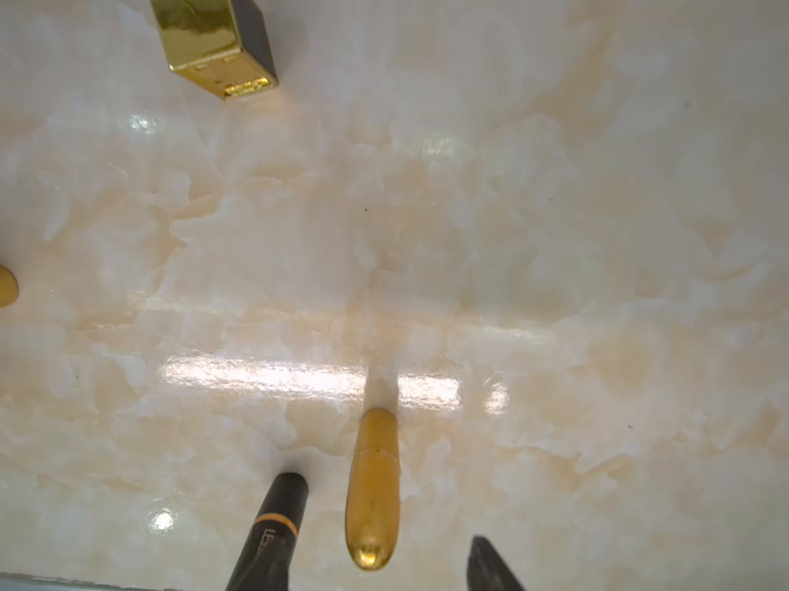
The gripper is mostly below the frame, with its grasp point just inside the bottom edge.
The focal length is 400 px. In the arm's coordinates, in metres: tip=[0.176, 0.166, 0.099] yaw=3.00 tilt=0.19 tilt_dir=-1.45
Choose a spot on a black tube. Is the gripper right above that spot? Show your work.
Black tube: at (278, 520)
Spot straight below the gripper: (390, 399)
Gap right in the image ~ -0.045 m
Gap up in the image ~ -0.040 m
Image right, in the arm's axes = (cos(yaw), sin(yaw)) = (cos(3.00), sin(3.00)) = (-0.990, 0.141)
Image up, in the arm's axes = (-sin(yaw), cos(yaw)) = (-0.141, -0.990)
Move = gap right * image right + gap up * image up = -0.045 * (-0.990, 0.141) + (-0.040) * (-0.141, -0.990) = (0.050, 0.033) m
New position = tip + move = (0.176, 0.166) + (0.050, 0.033) = (0.226, 0.199) m
Distance to move = sqrt(0.050**2 + 0.033**2) = 0.060 m
Lined up (within 0.02 m)? 0.060 >= 0.02, so no
